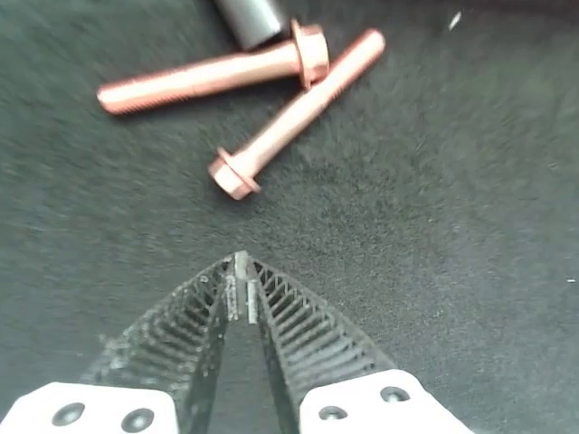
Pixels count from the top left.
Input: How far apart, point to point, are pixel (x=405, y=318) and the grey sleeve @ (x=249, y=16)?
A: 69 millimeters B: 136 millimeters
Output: B
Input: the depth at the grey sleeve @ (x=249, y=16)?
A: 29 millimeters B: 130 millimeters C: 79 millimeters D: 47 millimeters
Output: B
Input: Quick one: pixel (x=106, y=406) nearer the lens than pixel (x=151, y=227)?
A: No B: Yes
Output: B
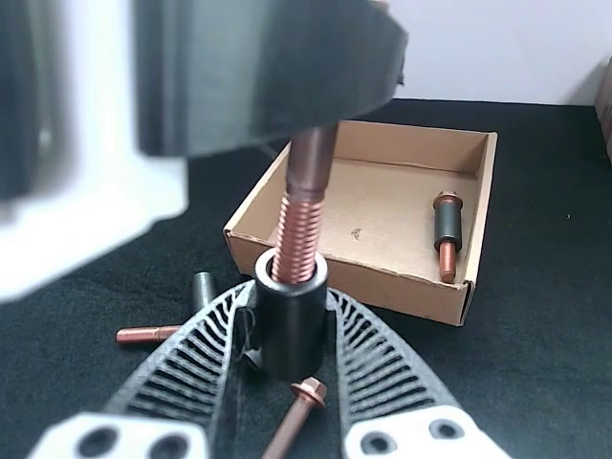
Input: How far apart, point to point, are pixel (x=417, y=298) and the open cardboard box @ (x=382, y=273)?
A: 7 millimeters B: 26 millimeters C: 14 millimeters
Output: B
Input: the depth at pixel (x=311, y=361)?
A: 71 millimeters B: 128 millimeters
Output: B
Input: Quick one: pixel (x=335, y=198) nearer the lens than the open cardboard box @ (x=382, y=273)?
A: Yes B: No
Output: B
